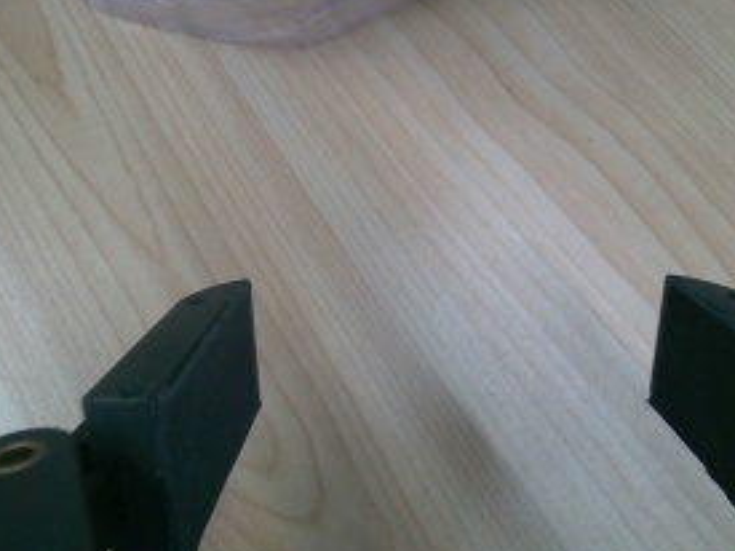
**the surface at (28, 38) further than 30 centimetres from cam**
no

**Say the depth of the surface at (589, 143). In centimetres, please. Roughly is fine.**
17 centimetres

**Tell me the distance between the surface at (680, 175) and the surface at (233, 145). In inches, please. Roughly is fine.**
5 inches

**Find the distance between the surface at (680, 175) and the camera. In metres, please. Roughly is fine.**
0.17 metres

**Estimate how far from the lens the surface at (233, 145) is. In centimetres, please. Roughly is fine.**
15 centimetres

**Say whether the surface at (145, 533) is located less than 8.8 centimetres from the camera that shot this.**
yes

